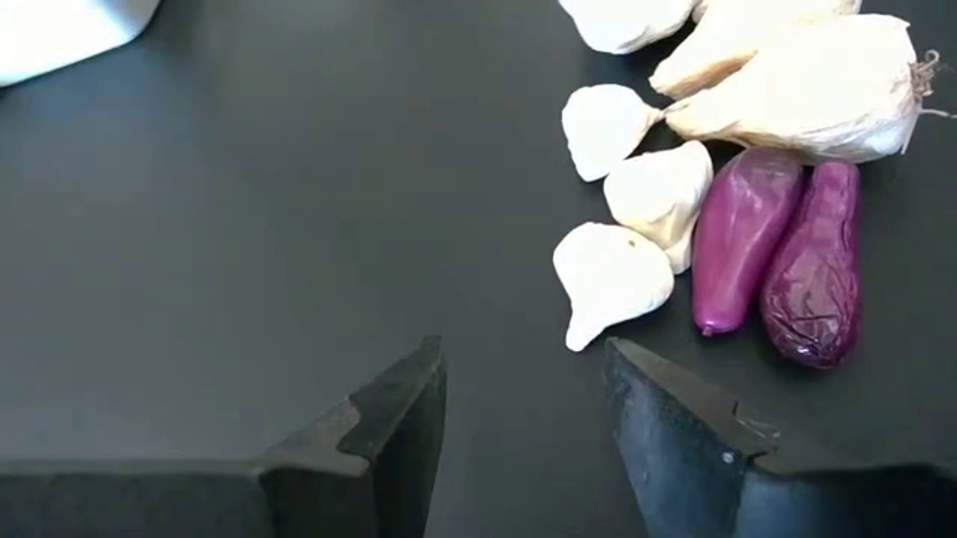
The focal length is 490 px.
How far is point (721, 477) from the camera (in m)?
0.061
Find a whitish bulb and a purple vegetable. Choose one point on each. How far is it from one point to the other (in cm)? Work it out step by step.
Whitish bulb: pixel (613, 268), depth ≈ 13.8 cm
Purple vegetable: pixel (752, 199), depth ≈ 13.1 cm
Offset across the image ≈ 4.1 cm
Depth offset = 13.8 − 13.1 = 0.7 cm
Straight-line distance = √(offset across the image² + depth offset²) = √(4.1² + 0.7²) = 4.2 cm
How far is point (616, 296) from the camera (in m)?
0.137
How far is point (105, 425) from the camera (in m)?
0.211
